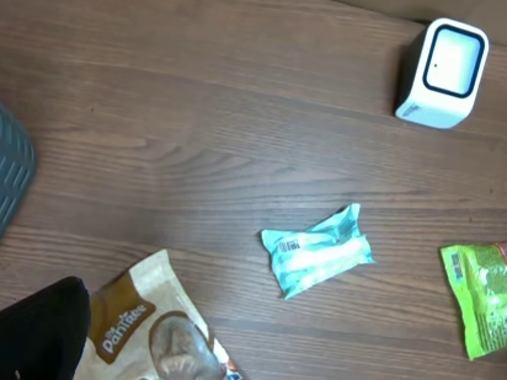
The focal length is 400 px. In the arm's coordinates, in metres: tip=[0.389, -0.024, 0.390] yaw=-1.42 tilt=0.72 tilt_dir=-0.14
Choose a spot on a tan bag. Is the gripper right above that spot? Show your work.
Tan bag: pixel (150, 341)
Going straight down, the gripper lands at: (213, 261)
Gap right in the picture ≈ -0.060 m
Gap up in the picture ≈ -0.078 m
Picture right, in the arm's axes = (cos(yaw), sin(yaw)) = (cos(-1.42), sin(-1.42)) = (0.150, -0.989)
Picture up, in the arm's axes = (-sin(yaw), cos(yaw)) = (0.989, 0.150)
Move = gap right × picture right + gap up × picture up = -0.060 × (0.150, -0.989) + (-0.078) × (0.989, 0.150) = (-0.086, 0.048) m
Goal = tip + move = (0.389, -0.024) + (-0.086, 0.048) = (0.303, 0.024) m
Distance to move = √((-0.086)² + 0.048²) = 0.098 m
Lined up (within 0.02 m)? 0.098 ≥ 0.02, so no
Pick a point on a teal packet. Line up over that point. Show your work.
Teal packet: pixel (318, 252)
Going straight down, the gripper lands at: (213, 261)
Gap right in the picture ≈ 0.125 m
Gap up in the picture ≈ 0.011 m
Picture right, in the arm's axes = (cos(yaw), sin(yaw)) = (cos(-1.42), sin(-1.42)) = (0.150, -0.989)
Picture up, in the arm's axes = (-sin(yaw), cos(yaw)) = (0.989, 0.150)
Move = gap right × picture right + gap up × picture up = 0.125 × (0.150, -0.989) + 0.011 × (0.989, 0.150) = (0.030, -0.122) m
Goal = tip + move = (0.389, -0.024) + (0.030, -0.122) = (0.419, -0.146) m
Distance to move = √(0.030² + (-0.122)²) = 0.126 m
Already lined up (within 0.02 m)? 0.126 ≥ 0.02, so no
